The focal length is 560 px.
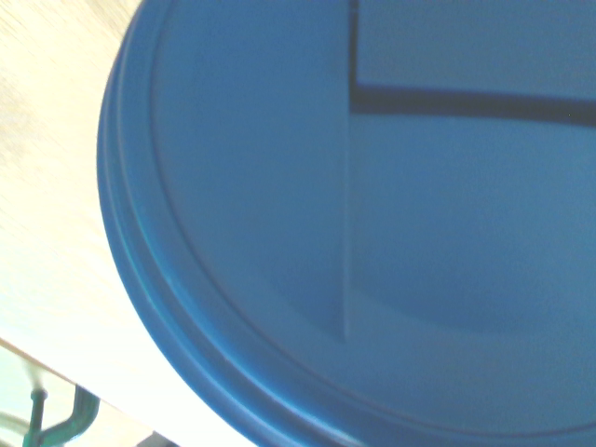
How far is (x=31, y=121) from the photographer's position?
312 mm

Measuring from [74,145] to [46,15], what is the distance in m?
0.074

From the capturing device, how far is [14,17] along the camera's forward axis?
0.913 ft

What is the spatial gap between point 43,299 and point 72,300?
0.060ft

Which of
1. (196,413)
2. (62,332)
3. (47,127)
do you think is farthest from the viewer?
(196,413)

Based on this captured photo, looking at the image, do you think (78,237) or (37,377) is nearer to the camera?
(78,237)

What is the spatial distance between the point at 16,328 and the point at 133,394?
0.120 m

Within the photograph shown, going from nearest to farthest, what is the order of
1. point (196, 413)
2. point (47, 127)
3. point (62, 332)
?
point (47, 127) < point (62, 332) < point (196, 413)

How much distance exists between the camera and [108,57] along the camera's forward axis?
30.1 cm

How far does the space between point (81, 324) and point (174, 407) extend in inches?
5.37

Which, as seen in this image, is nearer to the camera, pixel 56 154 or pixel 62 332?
pixel 56 154

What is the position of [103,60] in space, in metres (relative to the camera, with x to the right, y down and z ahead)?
(-0.102, -0.087, 0.301)

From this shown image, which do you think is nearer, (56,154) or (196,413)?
(56,154)

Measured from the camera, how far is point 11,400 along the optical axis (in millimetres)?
612

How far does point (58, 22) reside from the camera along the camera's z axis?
28.4 centimetres

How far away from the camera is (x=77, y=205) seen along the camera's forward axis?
352mm

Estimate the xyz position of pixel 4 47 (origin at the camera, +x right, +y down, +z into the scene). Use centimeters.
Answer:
(-14.7, -8.9, 28.6)

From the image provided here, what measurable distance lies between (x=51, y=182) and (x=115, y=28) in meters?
0.103

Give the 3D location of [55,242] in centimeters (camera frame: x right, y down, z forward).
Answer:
(-15.5, 1.1, 36.3)

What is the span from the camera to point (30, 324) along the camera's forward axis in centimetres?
39.8

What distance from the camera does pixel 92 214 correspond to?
0.359 metres

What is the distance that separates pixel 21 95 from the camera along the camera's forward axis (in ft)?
0.993

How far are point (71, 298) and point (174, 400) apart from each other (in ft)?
0.501
